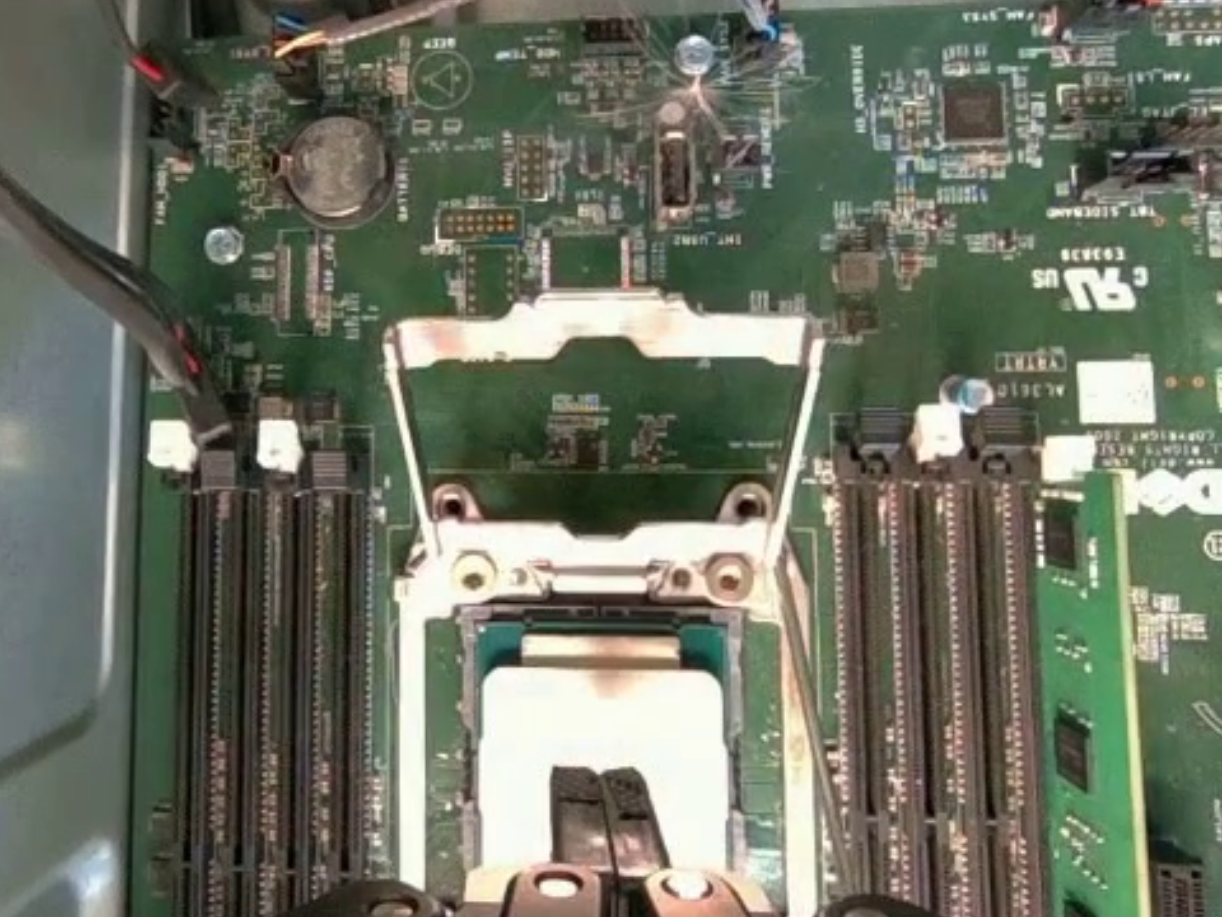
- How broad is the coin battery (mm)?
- About 23 millimeters
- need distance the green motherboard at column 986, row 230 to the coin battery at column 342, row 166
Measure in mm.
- About 123 millimeters
